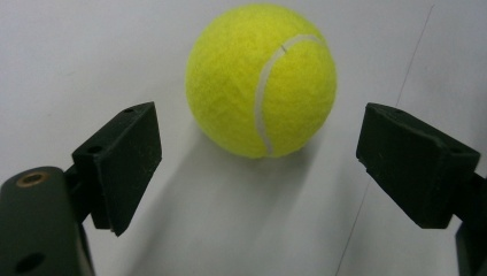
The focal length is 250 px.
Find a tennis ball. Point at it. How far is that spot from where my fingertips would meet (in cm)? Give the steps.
Where the fingertips would meet: at (254, 127), depth ≈ 10.8 cm
Tennis ball: at (261, 75), depth ≈ 8.4 cm
Forward = object depth − fingertip depth = 8.4 − 10.8 = -2.4 cm
Right of the fingertips ≈ 0.1 cm
Down from the fingertips ≈ -1.7 cm
Total distance = √(forward² + right² + down²) = √((-2.4)² + 0.1² + (-1.7)²) = 2.9 cm
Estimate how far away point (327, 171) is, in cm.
13.5
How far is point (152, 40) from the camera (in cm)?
16.2
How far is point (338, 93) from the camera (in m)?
0.163
